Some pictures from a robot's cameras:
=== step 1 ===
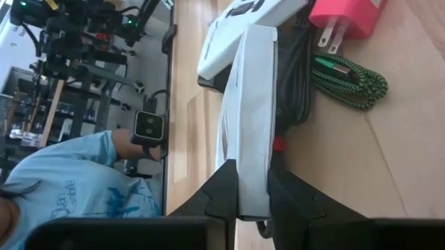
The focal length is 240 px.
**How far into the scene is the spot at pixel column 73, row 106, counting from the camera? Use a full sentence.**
The distance between the lens and the spot at pixel column 73, row 106 is 338.5 cm.

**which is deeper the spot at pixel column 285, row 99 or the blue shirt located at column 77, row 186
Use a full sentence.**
Measured from the camera, the farther of the spot at pixel column 285, row 99 and the blue shirt located at column 77, row 186 is the blue shirt located at column 77, row 186.

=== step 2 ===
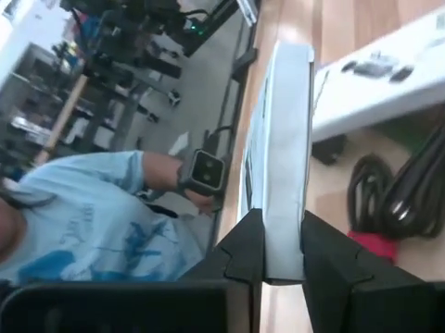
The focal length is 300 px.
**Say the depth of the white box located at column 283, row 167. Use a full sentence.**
The white box located at column 283, row 167 lies at roughly 9.6 cm from the camera.

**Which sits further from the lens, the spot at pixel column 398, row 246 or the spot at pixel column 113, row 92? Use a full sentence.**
Between the spot at pixel column 398, row 246 and the spot at pixel column 113, row 92, the one that lies farther from the camera is the spot at pixel column 113, row 92.

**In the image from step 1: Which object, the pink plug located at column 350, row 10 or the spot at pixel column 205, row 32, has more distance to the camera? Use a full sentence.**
Between the pink plug located at column 350, row 10 and the spot at pixel column 205, row 32, the more distant from the lens is the spot at pixel column 205, row 32.

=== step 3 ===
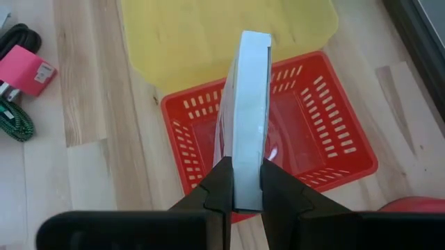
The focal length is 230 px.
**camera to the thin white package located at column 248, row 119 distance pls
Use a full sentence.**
From the lens, the thin white package located at column 248, row 119 is about 9.9 cm away.

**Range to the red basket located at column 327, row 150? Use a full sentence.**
Along the camera's viewing axis, the red basket located at column 327, row 150 is 22.5 cm out.

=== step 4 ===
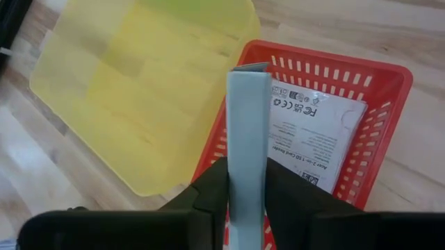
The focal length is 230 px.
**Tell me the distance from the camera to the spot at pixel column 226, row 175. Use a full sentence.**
From where the picture was taken, the spot at pixel column 226, row 175 is about 8.6 cm away.

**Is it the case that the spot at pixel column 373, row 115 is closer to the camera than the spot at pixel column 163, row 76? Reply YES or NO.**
YES

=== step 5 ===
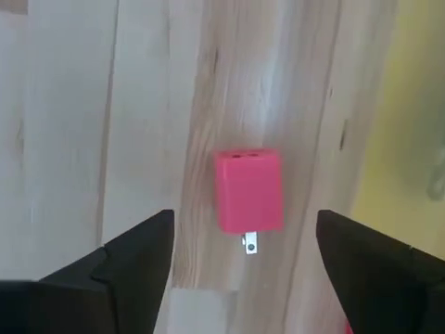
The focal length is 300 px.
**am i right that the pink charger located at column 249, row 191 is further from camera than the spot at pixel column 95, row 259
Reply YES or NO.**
YES

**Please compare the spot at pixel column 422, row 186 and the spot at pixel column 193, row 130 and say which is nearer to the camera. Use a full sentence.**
Of the two, the spot at pixel column 422, row 186 and the spot at pixel column 193, row 130, the one nearest the camera is the spot at pixel column 193, row 130.

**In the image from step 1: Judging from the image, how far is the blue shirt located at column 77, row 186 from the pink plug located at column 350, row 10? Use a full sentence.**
The pink plug located at column 350, row 10 lies at a distance from the blue shirt located at column 77, row 186 of about 72.0 cm.

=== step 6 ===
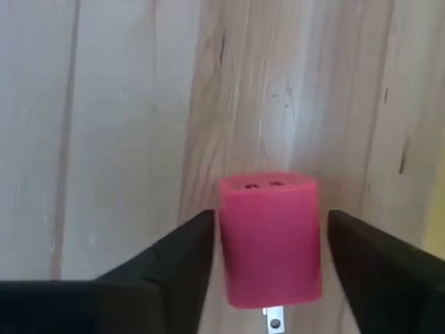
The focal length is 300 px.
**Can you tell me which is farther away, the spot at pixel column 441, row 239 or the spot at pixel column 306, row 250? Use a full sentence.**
Checking the spot at pixel column 441, row 239 against the spot at pixel column 306, row 250, the farther from the camera turns out to be the spot at pixel column 441, row 239.

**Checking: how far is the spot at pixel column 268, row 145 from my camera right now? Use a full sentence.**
From the viewpoint of this photo, the spot at pixel column 268, row 145 is 12.3 cm away.

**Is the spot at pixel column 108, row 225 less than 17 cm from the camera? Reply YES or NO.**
YES

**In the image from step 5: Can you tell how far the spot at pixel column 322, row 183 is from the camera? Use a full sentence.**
The depth of the spot at pixel column 322, row 183 is 18.9 cm.

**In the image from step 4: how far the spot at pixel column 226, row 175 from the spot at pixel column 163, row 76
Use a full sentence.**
The segment joining the spot at pixel column 226, row 175 and the spot at pixel column 163, row 76 has a length of 23.1 cm.

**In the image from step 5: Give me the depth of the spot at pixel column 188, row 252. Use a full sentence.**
The spot at pixel column 188, row 252 sits 18.5 cm from the camera.

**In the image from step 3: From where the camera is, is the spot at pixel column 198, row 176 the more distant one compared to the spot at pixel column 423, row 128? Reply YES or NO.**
NO

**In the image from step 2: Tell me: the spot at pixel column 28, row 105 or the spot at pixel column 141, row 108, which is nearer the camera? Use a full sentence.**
Of the spot at pixel column 28, row 105 and the spot at pixel column 141, row 108, the shallower in depth is the spot at pixel column 28, row 105.

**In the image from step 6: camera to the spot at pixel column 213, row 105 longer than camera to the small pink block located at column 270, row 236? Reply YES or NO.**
YES

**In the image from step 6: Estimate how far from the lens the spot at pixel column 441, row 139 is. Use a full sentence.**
Looking through the camera, the spot at pixel column 441, row 139 is about 12.5 cm away.

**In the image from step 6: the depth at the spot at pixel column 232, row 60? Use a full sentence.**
The estimated depth of the spot at pixel column 232, row 60 from the camera is 11.9 cm.

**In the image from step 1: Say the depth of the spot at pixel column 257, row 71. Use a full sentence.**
The picture puts the spot at pixel column 257, row 71 at a depth of 10.4 cm.

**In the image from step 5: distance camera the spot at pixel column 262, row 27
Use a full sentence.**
The z-distance from the camera to the spot at pixel column 262, row 27 is 16.7 cm.

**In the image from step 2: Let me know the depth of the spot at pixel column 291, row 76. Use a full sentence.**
Along the camera's viewing axis, the spot at pixel column 291, row 76 is 10.5 cm out.

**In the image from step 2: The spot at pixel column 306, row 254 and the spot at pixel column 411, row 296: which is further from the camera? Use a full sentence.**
Measured from the camera, the farther of the spot at pixel column 306, row 254 and the spot at pixel column 411, row 296 is the spot at pixel column 306, row 254.

